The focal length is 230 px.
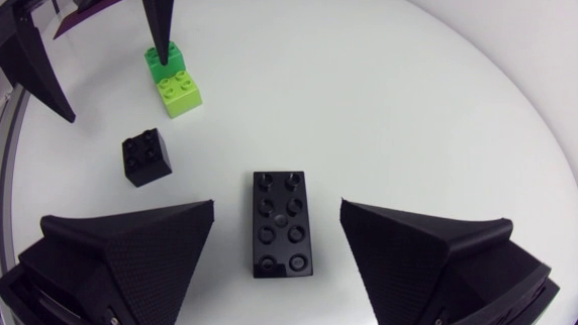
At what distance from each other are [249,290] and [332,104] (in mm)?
165

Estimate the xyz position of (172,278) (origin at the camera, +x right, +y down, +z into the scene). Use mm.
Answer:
(-42, 44, 69)

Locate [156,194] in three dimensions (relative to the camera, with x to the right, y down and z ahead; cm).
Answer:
(-9.4, 2.4, 14.4)

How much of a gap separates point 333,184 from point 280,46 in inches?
6.90

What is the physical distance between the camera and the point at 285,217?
12.8 cm

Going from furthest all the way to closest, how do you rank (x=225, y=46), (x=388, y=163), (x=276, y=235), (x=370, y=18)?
(x=370, y=18) > (x=225, y=46) > (x=388, y=163) > (x=276, y=235)

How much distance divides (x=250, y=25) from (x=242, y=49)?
6.5cm

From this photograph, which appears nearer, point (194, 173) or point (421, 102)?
point (194, 173)

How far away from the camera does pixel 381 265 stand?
7.7 centimetres

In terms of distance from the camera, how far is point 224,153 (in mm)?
166

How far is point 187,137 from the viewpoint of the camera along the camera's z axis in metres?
0.17

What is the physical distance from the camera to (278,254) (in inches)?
4.62

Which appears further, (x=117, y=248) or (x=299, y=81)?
(x=299, y=81)

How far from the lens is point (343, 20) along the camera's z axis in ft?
0.99

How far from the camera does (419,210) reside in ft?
0.51

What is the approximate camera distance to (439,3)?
38.5cm

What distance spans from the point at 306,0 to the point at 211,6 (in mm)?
169

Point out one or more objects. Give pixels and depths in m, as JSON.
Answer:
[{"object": "long black brick", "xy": [284, 224], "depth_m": 0.126}]
